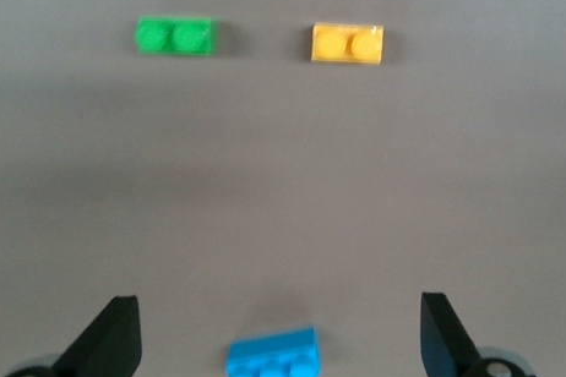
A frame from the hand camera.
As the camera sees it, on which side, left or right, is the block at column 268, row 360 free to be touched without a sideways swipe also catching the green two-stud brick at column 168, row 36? Right
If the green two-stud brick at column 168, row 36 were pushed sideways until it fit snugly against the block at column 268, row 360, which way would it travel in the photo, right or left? Right
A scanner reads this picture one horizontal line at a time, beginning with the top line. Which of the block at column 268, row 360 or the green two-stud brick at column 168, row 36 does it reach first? The green two-stud brick
